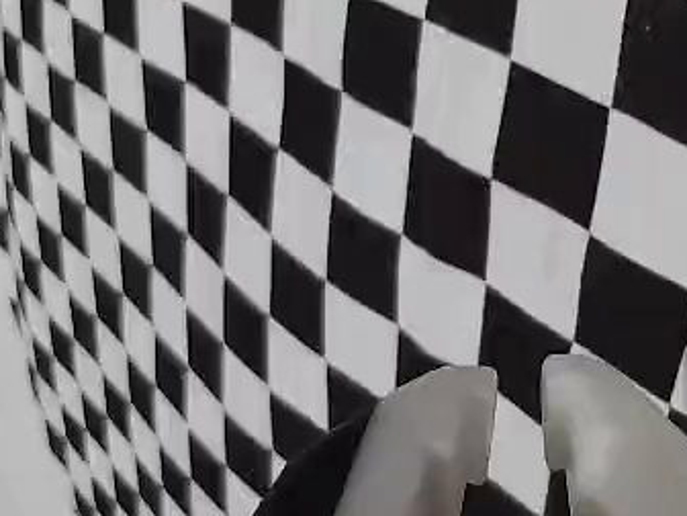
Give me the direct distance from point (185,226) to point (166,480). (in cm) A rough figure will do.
10 cm
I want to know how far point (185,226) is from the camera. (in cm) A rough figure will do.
27 cm
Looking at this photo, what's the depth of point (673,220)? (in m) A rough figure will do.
0.15 m
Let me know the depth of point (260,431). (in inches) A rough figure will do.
11 in
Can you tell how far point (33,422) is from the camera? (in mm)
446 mm
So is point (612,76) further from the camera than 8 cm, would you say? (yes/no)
Yes
